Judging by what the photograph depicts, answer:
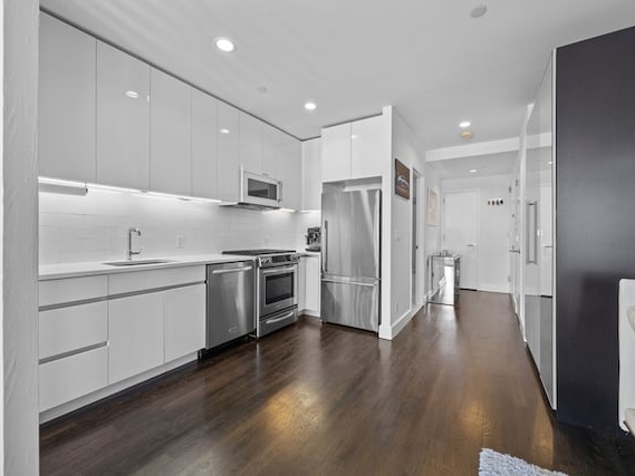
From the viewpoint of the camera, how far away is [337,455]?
1.57m

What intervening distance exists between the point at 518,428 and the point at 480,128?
350 centimetres

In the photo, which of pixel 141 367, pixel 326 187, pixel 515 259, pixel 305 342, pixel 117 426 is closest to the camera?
pixel 117 426

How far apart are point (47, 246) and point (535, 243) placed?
12.5 feet

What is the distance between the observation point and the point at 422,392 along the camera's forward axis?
2.22 m

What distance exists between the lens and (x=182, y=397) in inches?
82.1

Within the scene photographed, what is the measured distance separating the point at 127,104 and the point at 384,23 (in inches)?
80.5

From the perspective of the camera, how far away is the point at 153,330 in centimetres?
226

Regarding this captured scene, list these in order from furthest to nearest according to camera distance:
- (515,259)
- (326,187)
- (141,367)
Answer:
(515,259) > (326,187) > (141,367)

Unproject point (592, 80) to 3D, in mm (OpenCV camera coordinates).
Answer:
(1675, -963, 1841)

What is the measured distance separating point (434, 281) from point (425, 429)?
399 centimetres

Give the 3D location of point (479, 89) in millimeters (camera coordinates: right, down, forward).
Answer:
(1587, -1462, 2931)

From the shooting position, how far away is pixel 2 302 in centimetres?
72

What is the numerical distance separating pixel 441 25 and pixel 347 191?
6.89ft

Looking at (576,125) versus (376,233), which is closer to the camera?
(576,125)

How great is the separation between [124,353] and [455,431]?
227cm

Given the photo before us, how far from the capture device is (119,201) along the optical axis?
8.30 ft

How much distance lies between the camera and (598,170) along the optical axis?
183 centimetres

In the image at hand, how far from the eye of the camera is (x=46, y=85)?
1847mm

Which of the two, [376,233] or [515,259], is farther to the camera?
[515,259]

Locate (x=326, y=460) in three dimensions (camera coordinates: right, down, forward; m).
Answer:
(0.04, 1.16, 1.53)

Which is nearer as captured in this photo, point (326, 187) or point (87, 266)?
point (87, 266)

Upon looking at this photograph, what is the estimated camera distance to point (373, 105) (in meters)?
3.26
